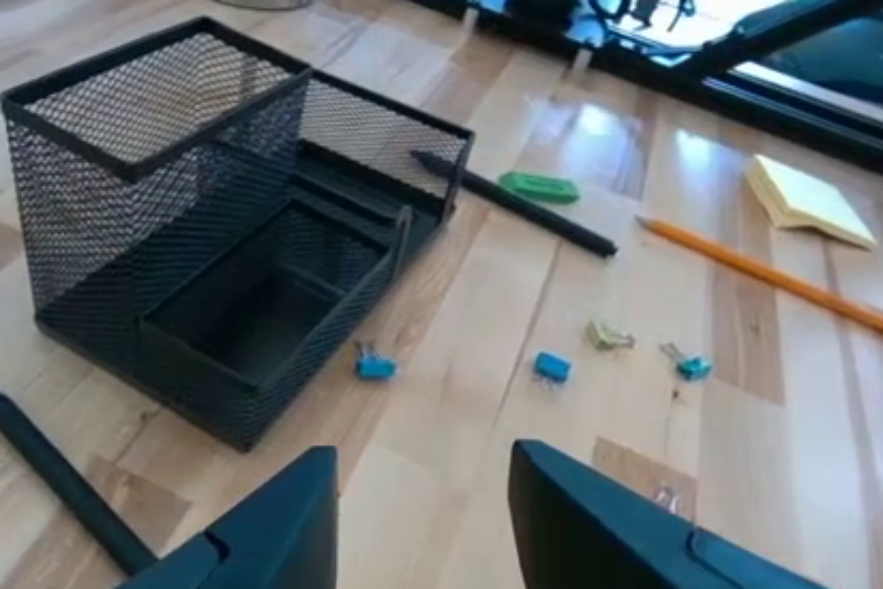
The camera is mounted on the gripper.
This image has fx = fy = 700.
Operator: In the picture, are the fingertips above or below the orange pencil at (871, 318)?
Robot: In the picture, the fingertips are below the orange pencil at (871, 318).
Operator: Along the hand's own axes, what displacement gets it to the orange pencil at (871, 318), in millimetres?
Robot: The gripper should go 294 millimetres right, 63 millimetres down and 302 millimetres forward.
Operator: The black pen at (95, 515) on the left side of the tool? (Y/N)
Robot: Y
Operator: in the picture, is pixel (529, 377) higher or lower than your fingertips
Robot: In the picture, pixel (529, 377) appears higher than the fingertips.
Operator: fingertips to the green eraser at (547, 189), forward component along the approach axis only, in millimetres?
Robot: Roughly 349 millimetres.
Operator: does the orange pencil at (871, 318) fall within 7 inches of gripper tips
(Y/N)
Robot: N
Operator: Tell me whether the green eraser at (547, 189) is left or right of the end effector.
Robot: That's right.
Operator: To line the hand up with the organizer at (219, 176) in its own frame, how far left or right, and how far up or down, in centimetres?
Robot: The sideways and vertical offset from the gripper's axis to the organizer at (219, 176) is 6.3 centimetres left and 3.1 centimetres up.
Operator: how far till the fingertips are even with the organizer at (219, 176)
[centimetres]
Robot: Still 16.2 centimetres.
